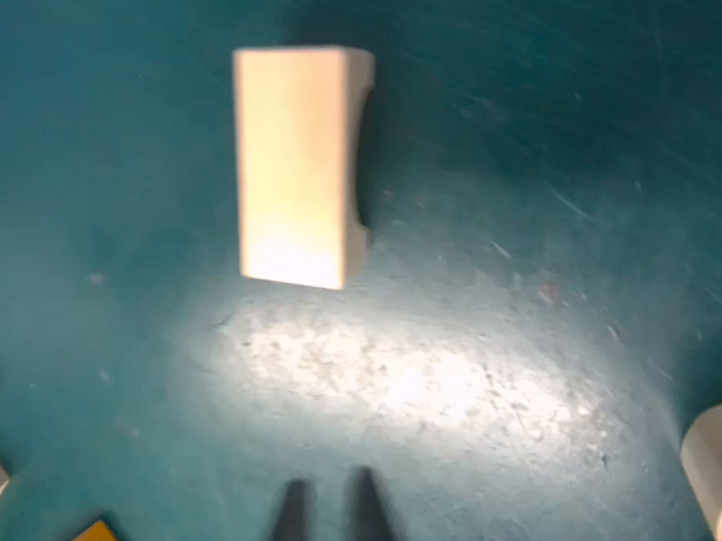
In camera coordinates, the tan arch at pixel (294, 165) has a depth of 13.0 cm.
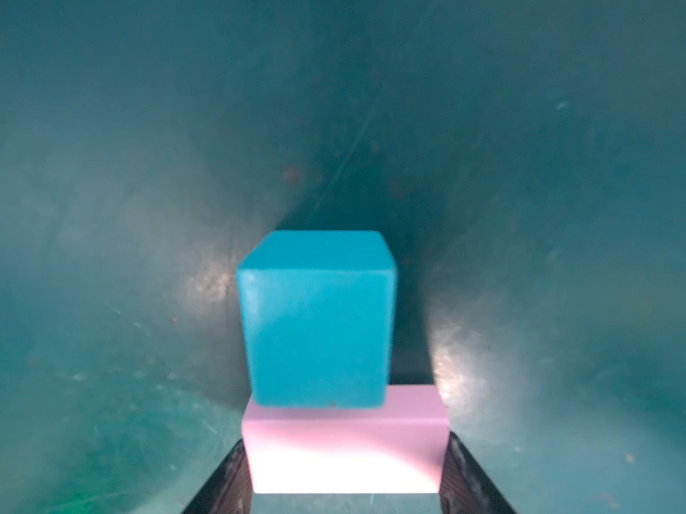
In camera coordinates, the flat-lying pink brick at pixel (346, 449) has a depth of 7.9 cm.
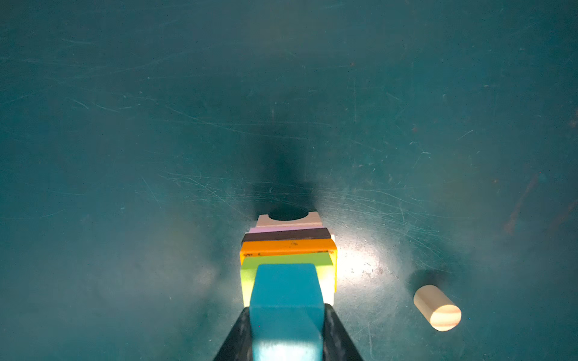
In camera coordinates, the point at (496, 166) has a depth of 19.3 cm.
